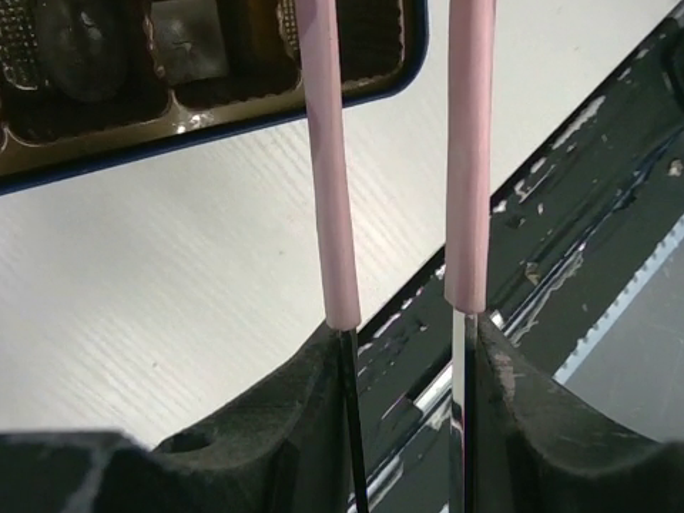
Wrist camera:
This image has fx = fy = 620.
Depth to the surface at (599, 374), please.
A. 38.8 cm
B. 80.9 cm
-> A
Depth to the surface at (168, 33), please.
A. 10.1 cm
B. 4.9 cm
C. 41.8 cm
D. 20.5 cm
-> D
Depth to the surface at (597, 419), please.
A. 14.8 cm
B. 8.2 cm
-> B
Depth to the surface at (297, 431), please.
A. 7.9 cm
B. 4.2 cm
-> A
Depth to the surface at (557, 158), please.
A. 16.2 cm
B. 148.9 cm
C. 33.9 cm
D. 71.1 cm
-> C
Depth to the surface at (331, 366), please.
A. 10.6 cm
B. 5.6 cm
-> A
